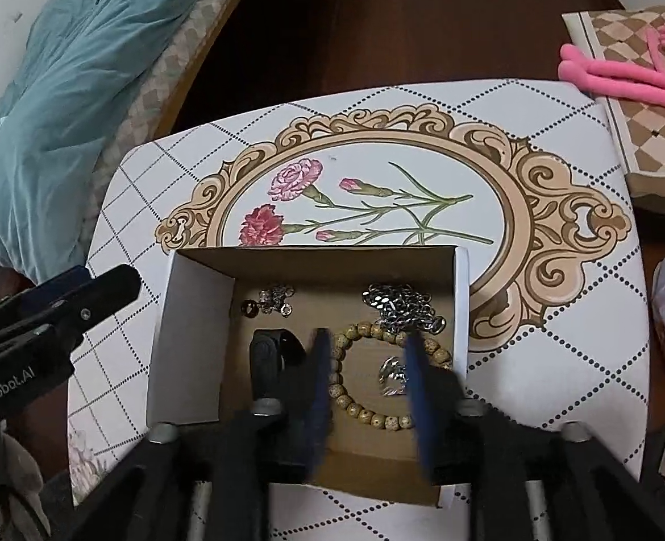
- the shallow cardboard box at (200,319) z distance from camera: 0.236 meters
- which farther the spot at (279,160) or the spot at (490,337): the spot at (279,160)
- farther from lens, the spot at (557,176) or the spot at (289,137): the spot at (289,137)
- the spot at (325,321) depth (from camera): 0.239 meters
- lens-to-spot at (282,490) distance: 0.217 meters
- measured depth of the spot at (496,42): 0.773 meters
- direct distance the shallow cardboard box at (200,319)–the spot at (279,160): 0.153 meters
